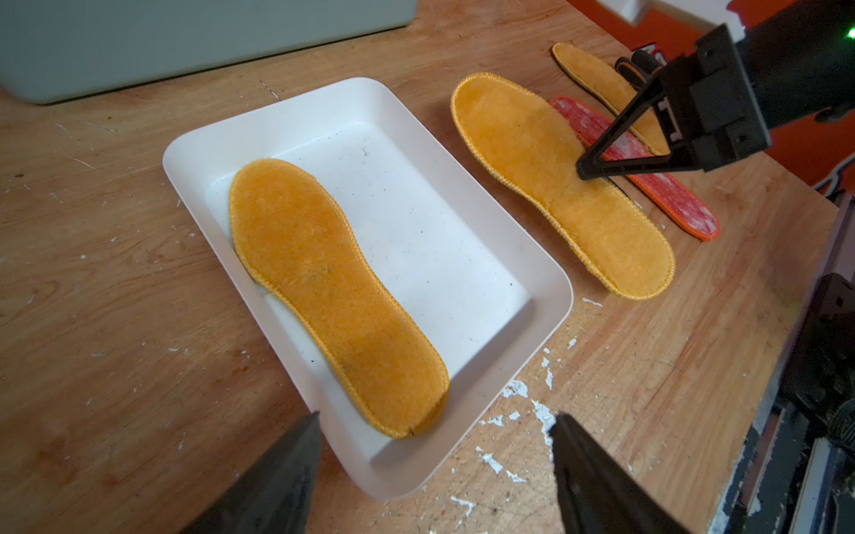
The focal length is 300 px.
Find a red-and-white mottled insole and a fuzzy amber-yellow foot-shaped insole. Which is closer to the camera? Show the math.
Red-and-white mottled insole: pixel (666, 192), depth ≈ 34.5 cm
Fuzzy amber-yellow foot-shaped insole: pixel (298, 251), depth ≈ 22.4 cm
Comparison: 22.4 < 34.5
Answer: fuzzy amber-yellow foot-shaped insole
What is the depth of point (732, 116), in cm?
17.1
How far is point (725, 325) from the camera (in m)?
0.28
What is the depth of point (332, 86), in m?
0.27
